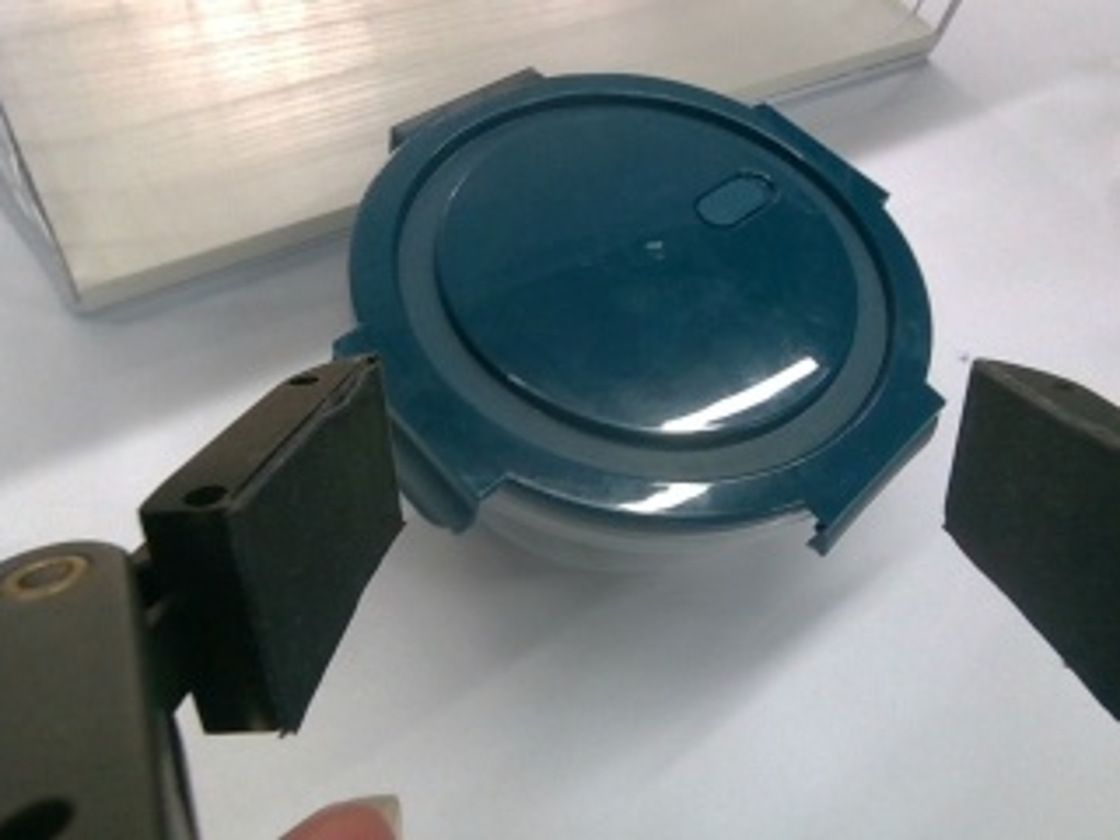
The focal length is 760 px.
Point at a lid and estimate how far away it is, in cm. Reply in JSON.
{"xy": [635, 278], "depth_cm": 18.6}
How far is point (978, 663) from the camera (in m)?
0.222
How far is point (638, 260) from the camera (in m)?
0.189
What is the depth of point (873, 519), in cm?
24.2
